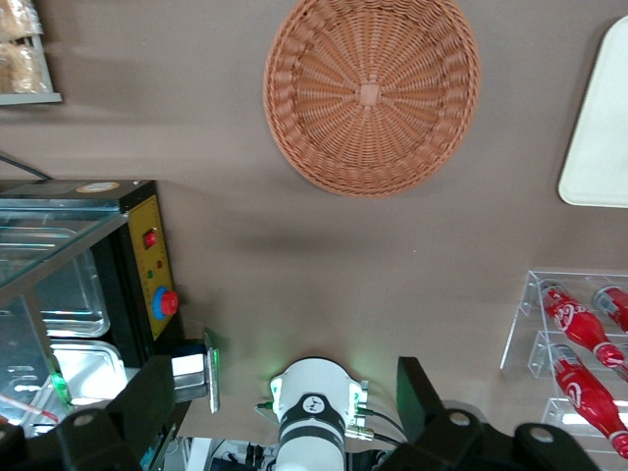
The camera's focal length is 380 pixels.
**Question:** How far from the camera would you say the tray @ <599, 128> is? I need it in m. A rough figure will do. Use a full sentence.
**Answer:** The z-distance from the camera to the tray @ <599, 128> is 0.57 m.

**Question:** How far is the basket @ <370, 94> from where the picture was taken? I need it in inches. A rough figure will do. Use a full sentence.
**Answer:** Seen from the camera, the basket @ <370, 94> lies at a depth of 22 in.

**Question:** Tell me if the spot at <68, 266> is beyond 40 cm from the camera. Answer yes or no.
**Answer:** yes

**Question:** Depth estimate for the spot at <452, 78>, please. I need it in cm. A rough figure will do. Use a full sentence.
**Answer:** The distance from the camera to the spot at <452, 78> is 53 cm.

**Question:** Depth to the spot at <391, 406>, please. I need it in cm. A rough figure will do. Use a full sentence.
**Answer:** The spot at <391, 406> lies at roughly 81 cm from the camera.

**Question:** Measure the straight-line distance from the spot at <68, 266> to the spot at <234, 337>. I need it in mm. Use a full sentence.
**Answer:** The distance separating the spot at <68, 266> and the spot at <234, 337> is roughly 321 mm.

